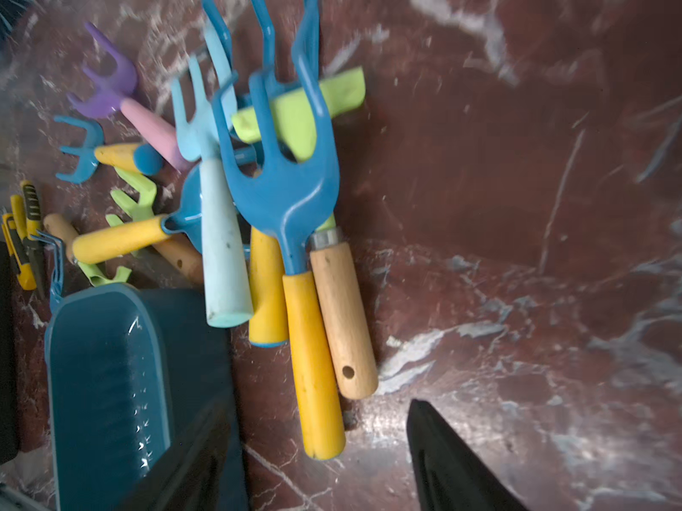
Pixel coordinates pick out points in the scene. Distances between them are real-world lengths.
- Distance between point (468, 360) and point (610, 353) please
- roughly 0.055 meters
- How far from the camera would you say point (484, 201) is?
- roughly 0.152 meters
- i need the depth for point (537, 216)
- roughly 0.143 meters
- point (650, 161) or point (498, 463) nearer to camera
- point (650, 161)
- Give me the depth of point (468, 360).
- roughly 0.155 meters
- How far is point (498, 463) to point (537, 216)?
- roughly 0.114 meters
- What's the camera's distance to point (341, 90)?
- roughly 0.155 meters
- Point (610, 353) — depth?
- roughly 0.134 meters
